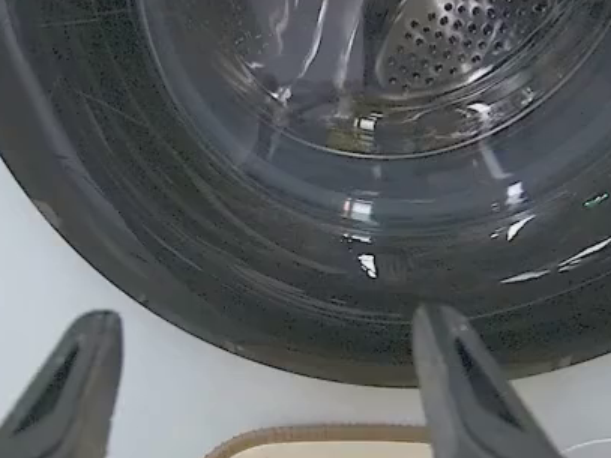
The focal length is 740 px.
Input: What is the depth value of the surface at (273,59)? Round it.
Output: 46 cm
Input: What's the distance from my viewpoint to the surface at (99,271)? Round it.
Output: 45 cm
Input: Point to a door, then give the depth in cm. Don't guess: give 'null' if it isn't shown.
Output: (54,143), 41 cm
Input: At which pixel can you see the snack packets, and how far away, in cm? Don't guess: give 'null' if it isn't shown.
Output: null
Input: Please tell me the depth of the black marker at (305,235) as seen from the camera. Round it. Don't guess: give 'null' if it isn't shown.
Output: null
